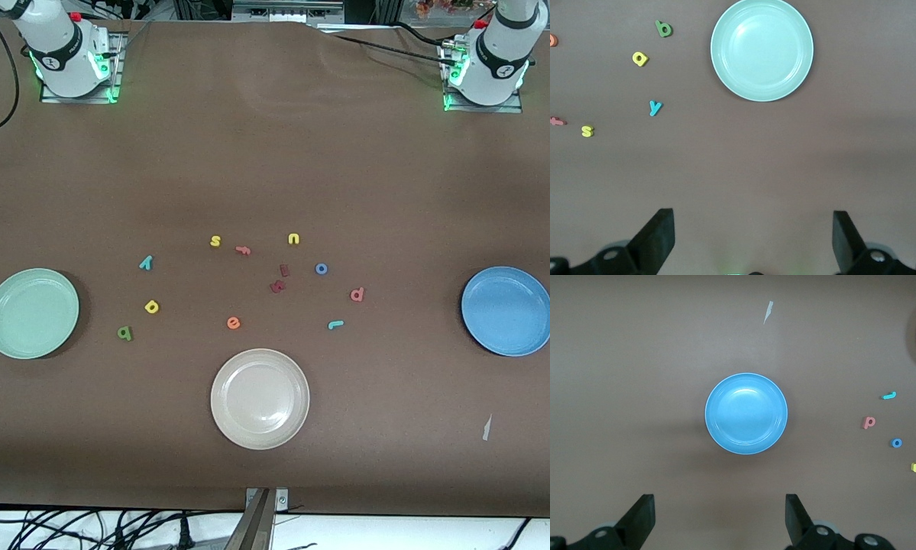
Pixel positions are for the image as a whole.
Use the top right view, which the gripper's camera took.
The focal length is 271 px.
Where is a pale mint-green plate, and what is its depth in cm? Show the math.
Location: (761, 48)
Opposite edges: (710, 48), (813, 48)
Apparent size = 813 - 710 = 103 px
Actual size: about 20.0 cm
Distance = focal length * actual size / apparent size = 271 * 20.0 / 103 = 52.6 cm
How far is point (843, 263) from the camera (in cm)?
12.5
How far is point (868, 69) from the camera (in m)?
0.55
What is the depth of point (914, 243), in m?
0.65
